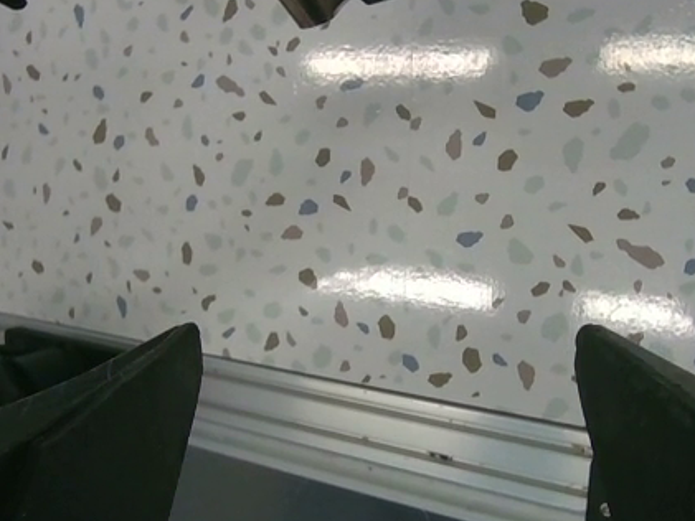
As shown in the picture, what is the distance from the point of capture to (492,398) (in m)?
0.47

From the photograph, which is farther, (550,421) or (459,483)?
(459,483)

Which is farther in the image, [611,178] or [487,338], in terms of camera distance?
[487,338]

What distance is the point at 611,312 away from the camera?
41.6 centimetres

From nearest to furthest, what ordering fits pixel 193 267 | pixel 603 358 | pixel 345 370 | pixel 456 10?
pixel 603 358 < pixel 456 10 < pixel 345 370 < pixel 193 267

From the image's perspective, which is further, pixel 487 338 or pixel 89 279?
pixel 89 279

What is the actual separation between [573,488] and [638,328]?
0.12 m

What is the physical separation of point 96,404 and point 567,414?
15.67 inches

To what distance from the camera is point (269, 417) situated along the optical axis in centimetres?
56.5

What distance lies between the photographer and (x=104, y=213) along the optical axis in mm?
634

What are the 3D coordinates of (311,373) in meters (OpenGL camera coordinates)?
(-0.030, -0.094, -0.541)

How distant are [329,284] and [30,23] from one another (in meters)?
0.41

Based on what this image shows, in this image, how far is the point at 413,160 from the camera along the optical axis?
471 mm

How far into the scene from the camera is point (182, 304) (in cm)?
60.1

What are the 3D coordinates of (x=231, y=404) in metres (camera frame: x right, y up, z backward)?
(-0.102, -0.128, -0.585)

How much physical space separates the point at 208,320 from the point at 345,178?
19.0 centimetres

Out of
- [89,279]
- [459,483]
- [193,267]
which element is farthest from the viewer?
[89,279]

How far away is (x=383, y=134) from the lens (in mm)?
480

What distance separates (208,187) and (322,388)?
0.20 metres

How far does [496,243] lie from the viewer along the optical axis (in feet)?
1.47

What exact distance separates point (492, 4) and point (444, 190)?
0.13 meters

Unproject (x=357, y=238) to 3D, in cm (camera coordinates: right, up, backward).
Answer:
(0.8, 1.7, -50.3)

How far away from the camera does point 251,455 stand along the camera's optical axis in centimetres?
58.1
